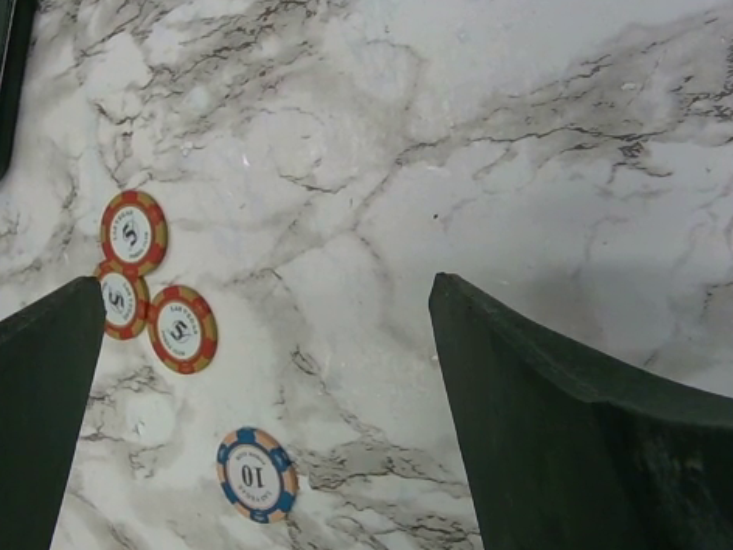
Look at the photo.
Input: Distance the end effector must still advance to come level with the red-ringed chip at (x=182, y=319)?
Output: Still 2.2 inches.
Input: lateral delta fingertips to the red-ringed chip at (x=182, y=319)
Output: It comes to 1.6 inches left.
